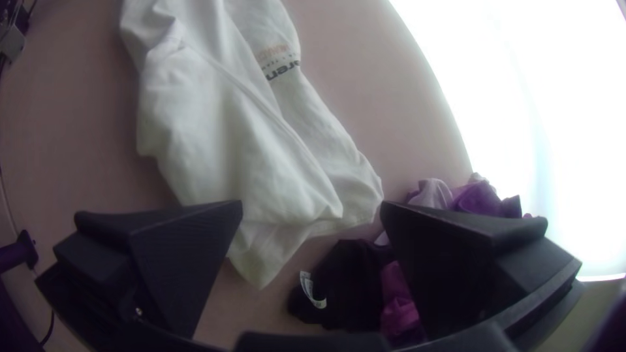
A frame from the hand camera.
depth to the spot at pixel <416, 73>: 33.3cm.
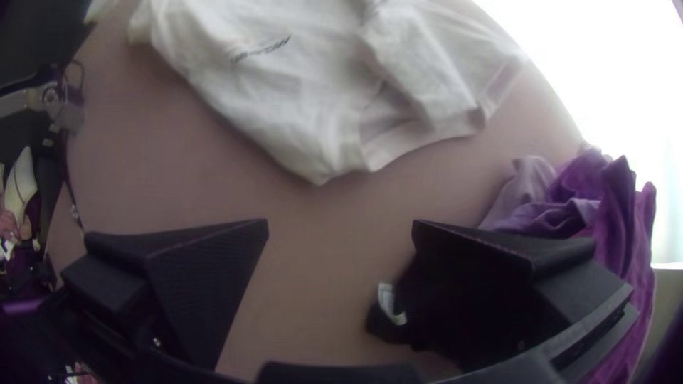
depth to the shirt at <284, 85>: 24.9cm.
